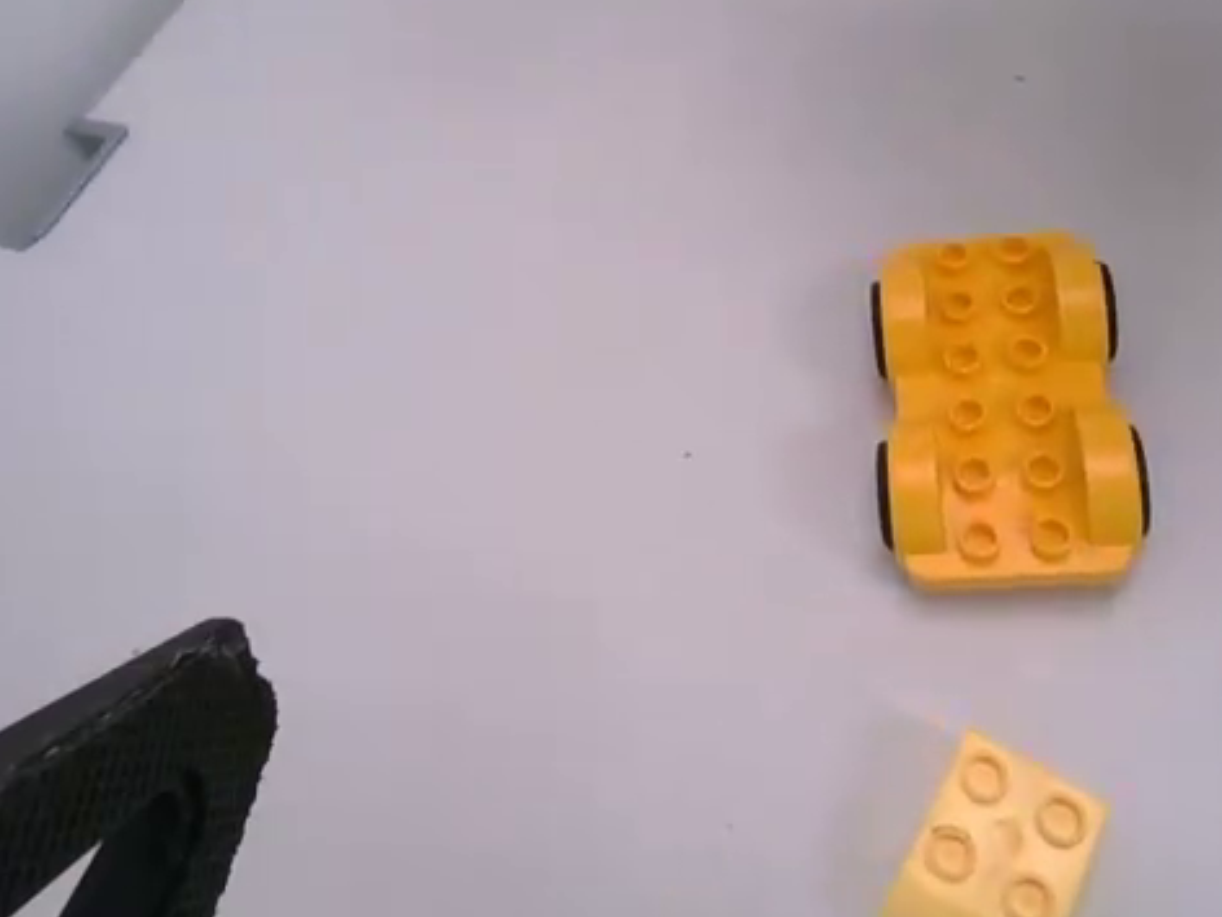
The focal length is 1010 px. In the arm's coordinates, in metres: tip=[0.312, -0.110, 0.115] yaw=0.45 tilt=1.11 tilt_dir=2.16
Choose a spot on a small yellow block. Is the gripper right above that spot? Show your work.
Small yellow block: at (1008, 837)
Where the gripper would land: (932, 869)
Error right in the image ≈ 0.016 m
Error up in the image ≈ 0.005 m
Image right, in the arm's axes = (cos(yaw), sin(yaw)) = (cos(0.45), sin(0.45)) = (0.900, 0.435)
Image up, in the arm's axes = (-sin(yaw), cos(yaw)) = (-0.435, 0.900)
Move = error right × image right + error up × image up = 0.016 × (0.900, 0.435) + 0.005 × (-0.435, 0.900) = (0.012, 0.011) m
Target = tip + move = (0.312, -0.110) + (0.012, 0.011) = (0.324, -0.099) m
Length of the move = √(0.012² + 0.011²) = 0.016 m
Lined up (within 0.02 m)? 0.016 < 0.02, so yes
